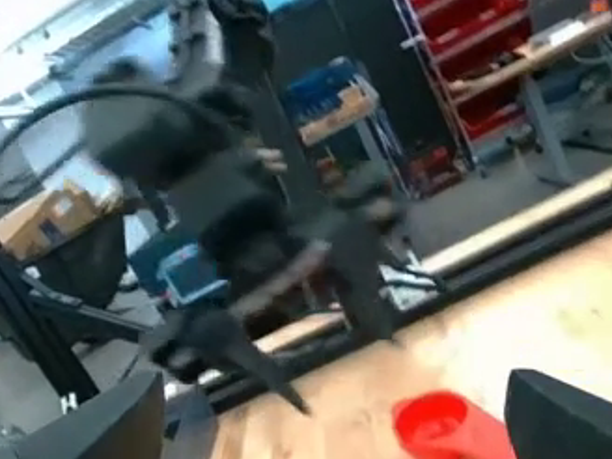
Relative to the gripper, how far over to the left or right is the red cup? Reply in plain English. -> To line the gripper up with the red cup, it needs to move 11.1 centimetres right.
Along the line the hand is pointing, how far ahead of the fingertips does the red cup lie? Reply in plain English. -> Along where the gripper points, the separation between its tips and the red cup is 29.7 centimetres.
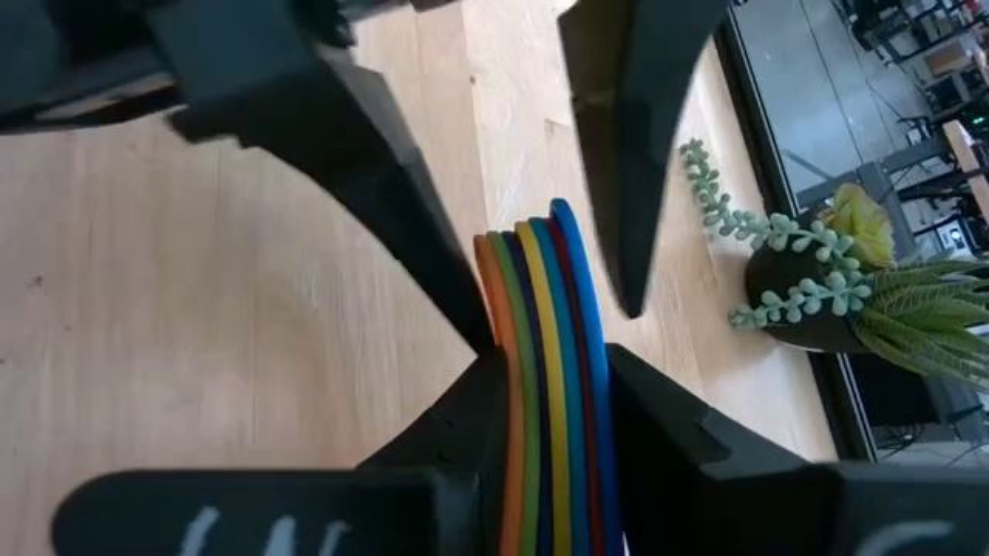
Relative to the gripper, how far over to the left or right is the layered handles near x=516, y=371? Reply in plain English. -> To line the gripper up with the layered handles near x=516, y=371, it needs to move 0.7 centimetres left.
